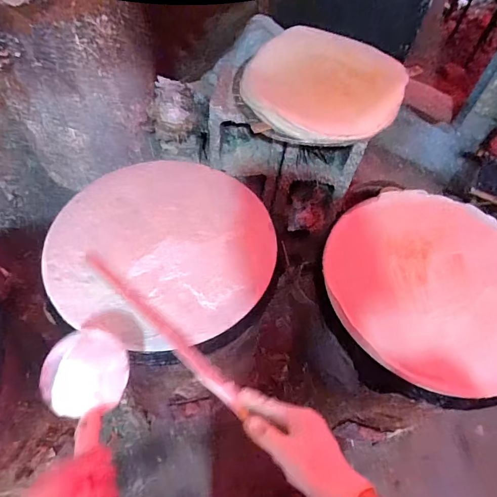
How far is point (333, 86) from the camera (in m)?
0.884
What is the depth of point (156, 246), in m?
0.624
